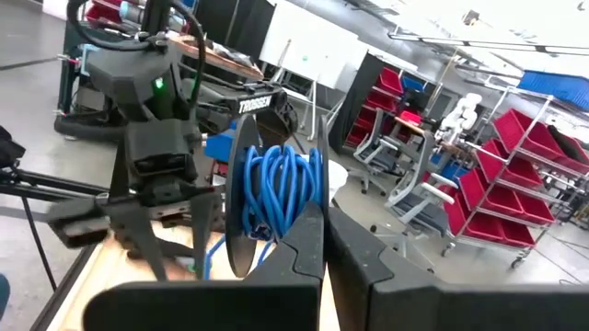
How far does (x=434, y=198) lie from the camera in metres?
2.252

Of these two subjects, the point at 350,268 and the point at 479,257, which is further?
the point at 479,257

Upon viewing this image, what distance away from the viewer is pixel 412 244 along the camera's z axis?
107.34 inches

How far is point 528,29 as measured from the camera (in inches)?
162.90

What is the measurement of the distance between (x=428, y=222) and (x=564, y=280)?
9.014ft

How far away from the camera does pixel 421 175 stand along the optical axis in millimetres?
2416

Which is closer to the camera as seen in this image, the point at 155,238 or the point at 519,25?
the point at 155,238

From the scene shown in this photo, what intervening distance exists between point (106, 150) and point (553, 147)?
3990 millimetres

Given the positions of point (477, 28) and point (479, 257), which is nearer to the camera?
point (479, 257)

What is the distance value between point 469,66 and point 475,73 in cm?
15.1

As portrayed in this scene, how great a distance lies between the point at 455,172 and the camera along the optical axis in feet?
10.851

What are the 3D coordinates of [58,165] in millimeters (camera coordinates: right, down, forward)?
(-1591, -7, 1975)

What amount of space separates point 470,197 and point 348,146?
2.148 meters

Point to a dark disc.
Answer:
(239, 198)

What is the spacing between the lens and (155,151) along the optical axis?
247mm

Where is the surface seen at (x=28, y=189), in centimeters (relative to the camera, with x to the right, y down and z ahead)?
(-59.2, 5.1, 65.4)

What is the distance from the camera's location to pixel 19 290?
47.26 inches

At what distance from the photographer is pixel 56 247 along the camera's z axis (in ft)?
4.670
